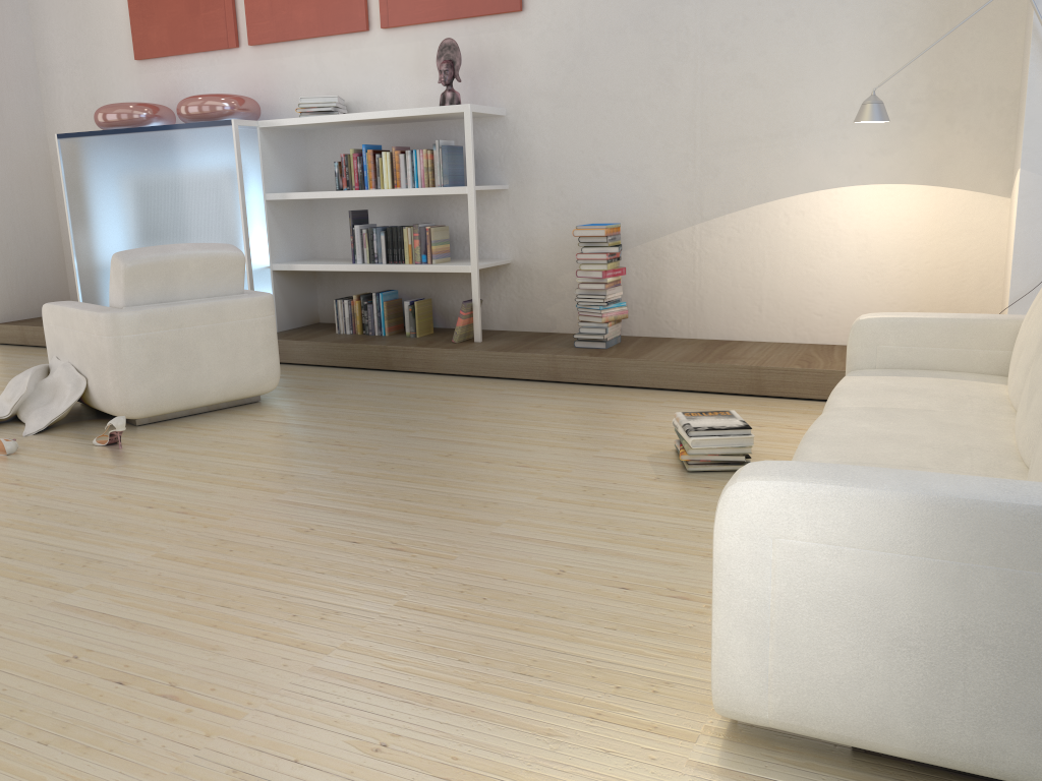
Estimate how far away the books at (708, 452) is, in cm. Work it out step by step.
Opposite edges: (675, 444), (751, 452)
Physical size ≈ 30.2 cm
Size in the image = √((751 - 675)² + (452 - 444)²) = 76 px
Focal length ≈ 900 px
Distance = focal length · physical size / size in the image = 900 · 30.2 / 76 = 357.6 cm
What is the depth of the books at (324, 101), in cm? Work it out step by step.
Opposite edges: (298, 101), (344, 101)
Physical size ≈ 30.1 cm
Size in the image = 344 - 298 = 46 px
Distance = focal length · physical size / size in the image = 900 · 30.1 / 46 = 588.9 cm
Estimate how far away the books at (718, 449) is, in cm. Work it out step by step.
Opposite edges: (677, 439), (752, 446)
Physical size ≈ 29.7 cm
Size in the image = √((752 - 677)² + (446 - 439)²) = 75 px
Distance = focal length · physical size / size in the image = 900 · 29.7 / 75 = 356.4 cm
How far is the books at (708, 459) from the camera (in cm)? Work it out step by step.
Opposite edges: (677, 455), (751, 460)
Physical size ≈ 29.1 cm
Size in the image = √((751 - 677)² + (460 - 455)²) = 74 px
Distance = focal length · physical size / size in the image = 900 · 29.1 / 74 = 353.9 cm
